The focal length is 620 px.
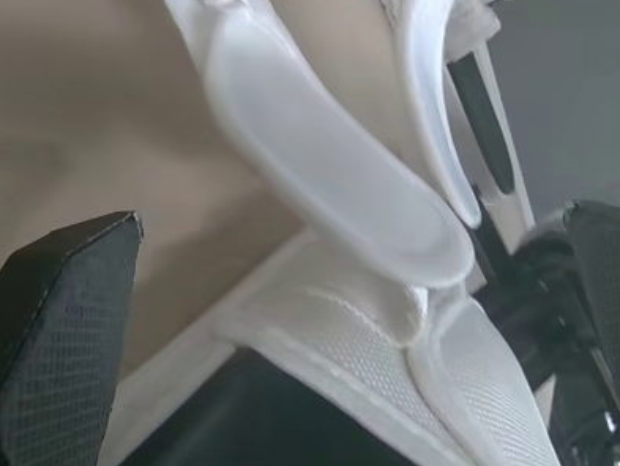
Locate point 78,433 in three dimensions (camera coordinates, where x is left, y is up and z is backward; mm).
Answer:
(27, -24, -74)

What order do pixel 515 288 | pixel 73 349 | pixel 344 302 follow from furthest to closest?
1. pixel 515 288
2. pixel 344 302
3. pixel 73 349

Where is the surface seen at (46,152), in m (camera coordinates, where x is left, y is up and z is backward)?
(0.053, 0.016, -0.124)

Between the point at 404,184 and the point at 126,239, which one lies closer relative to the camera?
the point at 126,239

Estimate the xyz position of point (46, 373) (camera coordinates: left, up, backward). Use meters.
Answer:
(0.028, -0.015, -0.066)

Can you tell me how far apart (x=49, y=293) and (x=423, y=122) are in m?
0.097

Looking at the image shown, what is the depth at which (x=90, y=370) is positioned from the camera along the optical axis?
0.077 metres

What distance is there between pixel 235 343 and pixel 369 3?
0.284 m

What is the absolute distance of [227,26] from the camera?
117mm

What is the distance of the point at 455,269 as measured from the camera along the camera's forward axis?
13.1 centimetres

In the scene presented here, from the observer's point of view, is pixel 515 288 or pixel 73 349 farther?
pixel 515 288

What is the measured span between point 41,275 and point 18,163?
5.8 centimetres

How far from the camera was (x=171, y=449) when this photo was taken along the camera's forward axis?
98 mm

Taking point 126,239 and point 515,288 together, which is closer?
point 126,239

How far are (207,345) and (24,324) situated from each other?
6.0 centimetres

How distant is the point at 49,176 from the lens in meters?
0.123

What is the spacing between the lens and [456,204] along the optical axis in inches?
5.81

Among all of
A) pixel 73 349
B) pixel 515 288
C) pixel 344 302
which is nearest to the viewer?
pixel 73 349

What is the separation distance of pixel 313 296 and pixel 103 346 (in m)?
0.057

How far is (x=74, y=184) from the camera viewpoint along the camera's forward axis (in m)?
0.128

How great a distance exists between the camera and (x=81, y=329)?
0.074 meters

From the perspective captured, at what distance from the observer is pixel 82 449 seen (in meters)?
0.075

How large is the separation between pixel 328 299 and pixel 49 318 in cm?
7.3
